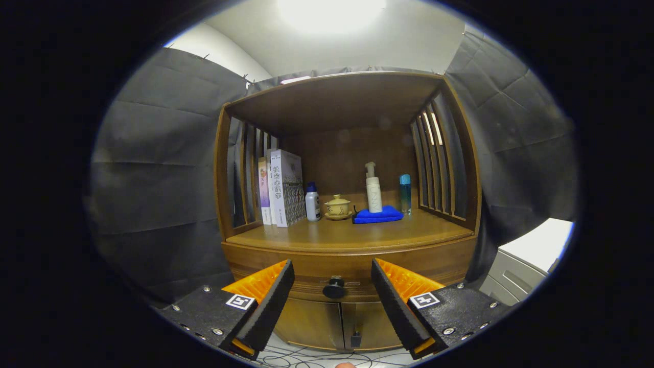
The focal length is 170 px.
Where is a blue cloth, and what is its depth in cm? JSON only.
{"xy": [389, 215], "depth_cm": 43.7}
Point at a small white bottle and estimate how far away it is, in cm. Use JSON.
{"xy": [312, 200], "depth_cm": 50.0}
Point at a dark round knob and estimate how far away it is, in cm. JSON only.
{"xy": [332, 290], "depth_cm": 22.4}
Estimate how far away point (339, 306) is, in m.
0.264
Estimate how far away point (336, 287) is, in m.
0.223
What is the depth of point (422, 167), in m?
0.524
